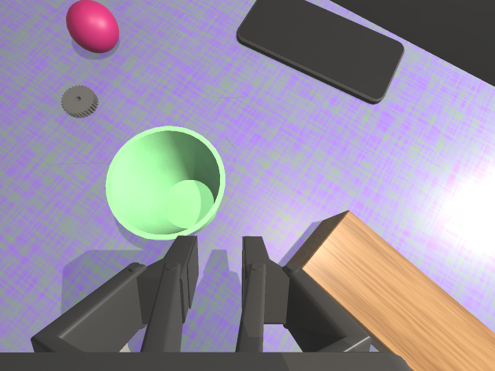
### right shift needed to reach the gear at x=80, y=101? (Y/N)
N.

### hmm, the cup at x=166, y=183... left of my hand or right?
Should be left.

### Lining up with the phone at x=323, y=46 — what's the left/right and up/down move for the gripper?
9.4 centimetres right and 12.7 centimetres up in the end effector's frame.

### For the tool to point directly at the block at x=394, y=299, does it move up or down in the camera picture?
Down, toward the block at x=394, y=299.

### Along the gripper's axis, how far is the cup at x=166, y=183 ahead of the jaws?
Looks like 8.7 centimetres.

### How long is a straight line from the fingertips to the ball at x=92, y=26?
Looks like 22.9 centimetres.

